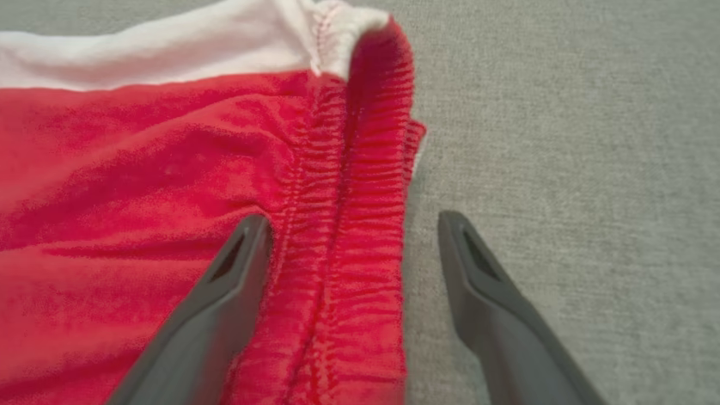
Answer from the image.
Query: which is deeper the surface at (337, 285) or the surface at (165, 359)
Result: The surface at (337, 285)
Query: Compared with the surface at (51, 42), is the surface at (57, 387) closer to the camera? Answer yes or no.
Result: Yes
Query: What distance is the surface at (576, 266) from the camera at?
Result: 115 mm
Query: How long would a straight line from the surface at (485, 14) to the surface at (576, 266) be?
Result: 133 mm
Query: Can you tell how far the surface at (485, 14) is from the camera?
Result: 197 mm
Query: How far does the surface at (105, 330) lie from the point of view of this shot?
Result: 96 mm
Query: What's the as-the-crow-flies distance from the surface at (337, 285) to the surface at (51, 42)?
Result: 138 mm
